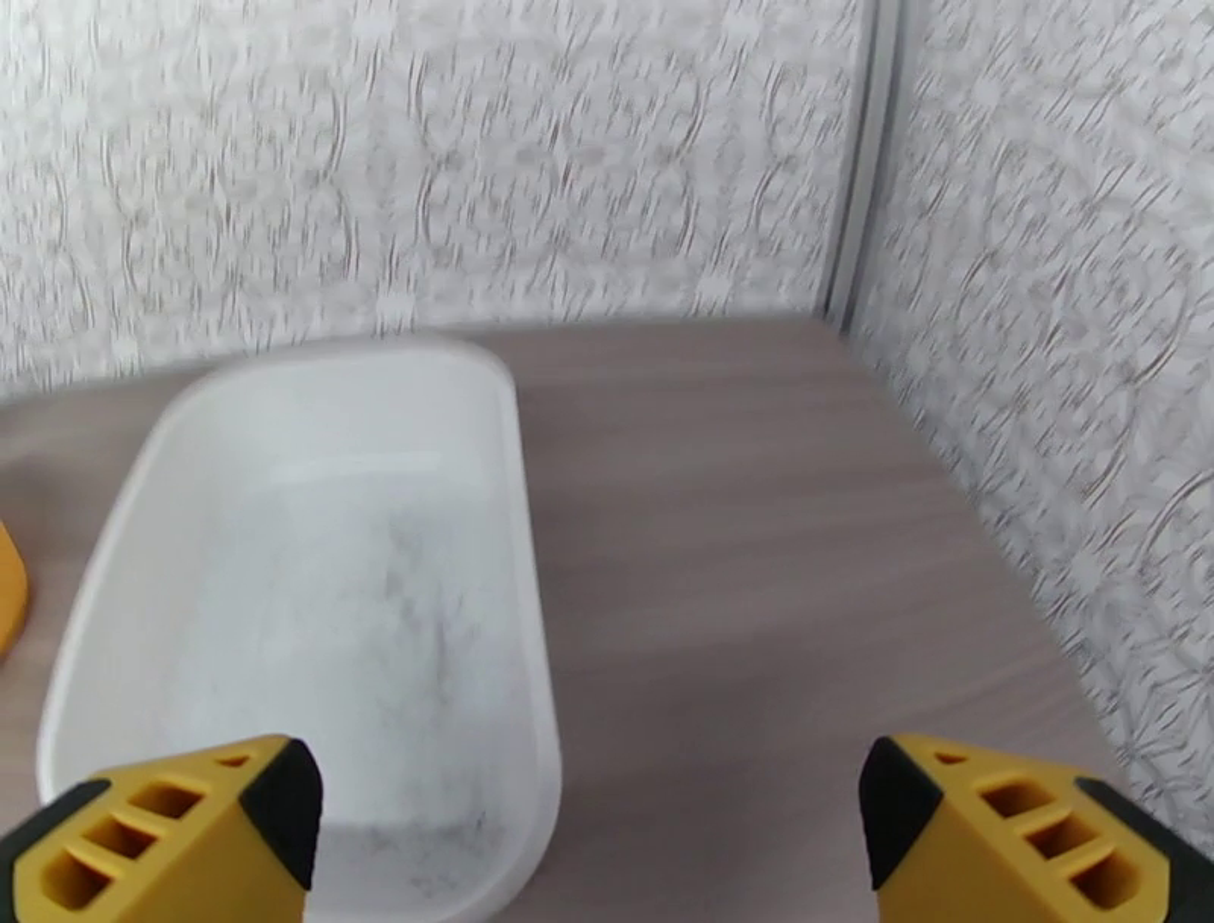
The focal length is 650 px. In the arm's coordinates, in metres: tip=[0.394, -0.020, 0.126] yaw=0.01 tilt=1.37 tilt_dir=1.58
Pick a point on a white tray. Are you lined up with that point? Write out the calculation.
White tray: at (304, 607)
Where the gripper would land if lowered straight down: (607, 911)
Error right in the image ≈ -0.125 m
Error up in the image ≈ 0.110 m
Image right, in the arm's axes = (cos(yaw), sin(yaw)) = (cos(0.01), sin(0.01)) = (1.000, 0.010)
Image up, in the arm's axes = (-sin(yaw), cos(yaw)) = (-0.010, 1.000)
Move = error right × image right + error up × image up = -0.125 × (1.000, 0.010) + 0.110 × (-0.010, 1.000) = (-0.126, 0.109) m
New position = tip + move = (0.394, -0.020) + (-0.126, 0.109) = (0.268, 0.089) m
Length of the move = √((-0.126)² + 0.109²) = 0.167 m
Lined up (within 0.02 m)? 0.167 ≥ 0.02, so no
